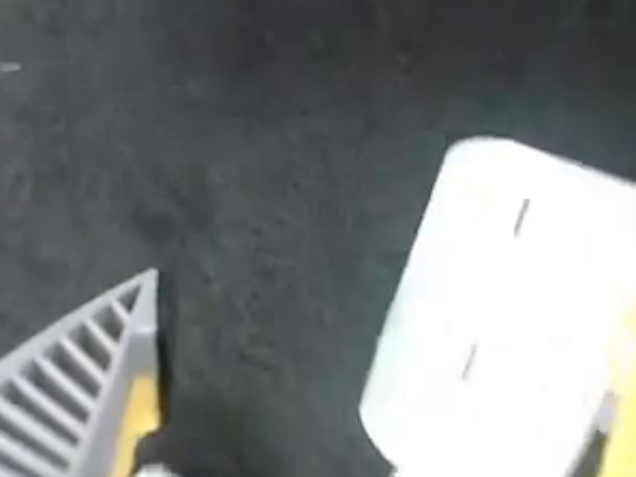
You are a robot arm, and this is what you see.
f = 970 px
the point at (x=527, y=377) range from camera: 15.1 cm
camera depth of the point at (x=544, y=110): 16.1 cm
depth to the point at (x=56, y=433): 10.1 cm
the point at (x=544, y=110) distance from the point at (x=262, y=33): 4.7 cm
